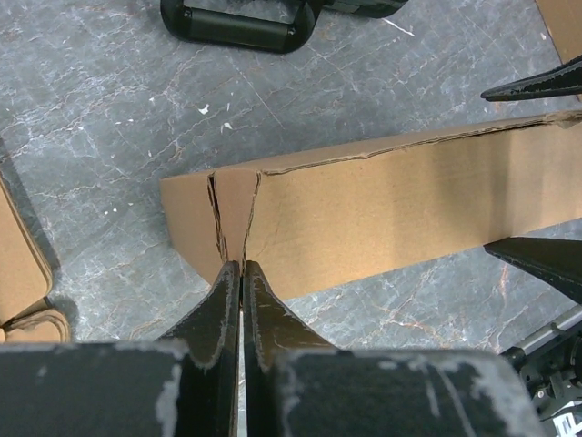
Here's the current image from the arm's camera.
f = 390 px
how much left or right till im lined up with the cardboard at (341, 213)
Maybe 4.4 centimetres right.
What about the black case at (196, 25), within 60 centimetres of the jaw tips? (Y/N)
Y.
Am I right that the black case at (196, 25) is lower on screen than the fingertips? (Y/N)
N.
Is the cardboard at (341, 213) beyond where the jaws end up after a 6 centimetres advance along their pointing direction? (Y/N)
N.
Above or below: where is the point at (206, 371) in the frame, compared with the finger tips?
In the frame, the point at (206, 371) is below the finger tips.
